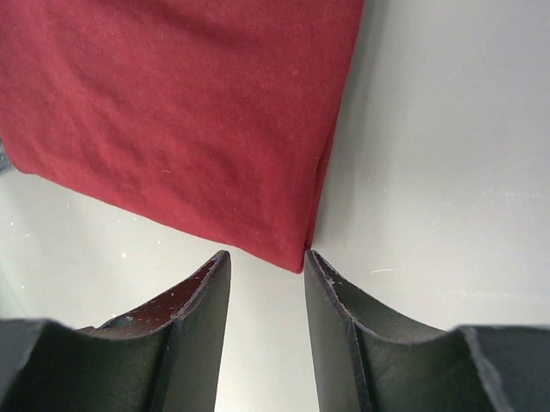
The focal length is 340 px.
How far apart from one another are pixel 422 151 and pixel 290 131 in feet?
0.218

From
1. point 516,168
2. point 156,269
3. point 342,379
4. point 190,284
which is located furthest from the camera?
point 156,269

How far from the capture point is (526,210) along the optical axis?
16.0 cm

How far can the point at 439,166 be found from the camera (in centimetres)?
16.6

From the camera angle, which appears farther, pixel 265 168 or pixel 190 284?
pixel 265 168

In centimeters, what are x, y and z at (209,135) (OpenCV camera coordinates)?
(-3.6, -4.0, 18.3)

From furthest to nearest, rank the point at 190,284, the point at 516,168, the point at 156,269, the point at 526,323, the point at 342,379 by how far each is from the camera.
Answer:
the point at 156,269 > the point at 526,323 > the point at 516,168 > the point at 190,284 > the point at 342,379

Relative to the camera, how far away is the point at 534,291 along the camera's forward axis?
17.4 centimetres

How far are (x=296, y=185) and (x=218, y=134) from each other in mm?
50

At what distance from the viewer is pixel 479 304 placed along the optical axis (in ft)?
0.618

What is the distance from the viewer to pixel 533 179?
15.4 centimetres

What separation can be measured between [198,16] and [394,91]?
102mm

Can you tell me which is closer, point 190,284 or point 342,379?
point 342,379

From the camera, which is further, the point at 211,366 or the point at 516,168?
the point at 516,168

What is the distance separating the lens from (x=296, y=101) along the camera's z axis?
158 millimetres

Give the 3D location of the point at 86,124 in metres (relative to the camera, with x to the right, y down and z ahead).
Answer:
(-0.121, -0.054, 0.213)

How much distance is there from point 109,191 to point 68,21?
0.104 m

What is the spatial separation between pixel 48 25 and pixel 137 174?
101 mm

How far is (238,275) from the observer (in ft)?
0.819

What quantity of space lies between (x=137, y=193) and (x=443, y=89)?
185 millimetres

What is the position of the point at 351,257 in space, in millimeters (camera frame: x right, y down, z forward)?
(47, 30, 207)

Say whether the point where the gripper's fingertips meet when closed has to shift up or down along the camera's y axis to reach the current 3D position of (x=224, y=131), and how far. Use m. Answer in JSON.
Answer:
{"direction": "up", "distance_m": 0.061}

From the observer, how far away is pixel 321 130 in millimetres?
159

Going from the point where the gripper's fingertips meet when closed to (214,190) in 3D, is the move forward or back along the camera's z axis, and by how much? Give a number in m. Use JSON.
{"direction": "forward", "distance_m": 0.045}

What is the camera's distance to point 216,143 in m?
0.183

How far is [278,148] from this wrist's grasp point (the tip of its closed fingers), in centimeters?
5.4

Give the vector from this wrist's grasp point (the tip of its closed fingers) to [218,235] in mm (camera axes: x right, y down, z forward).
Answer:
(-30, -4, 55)
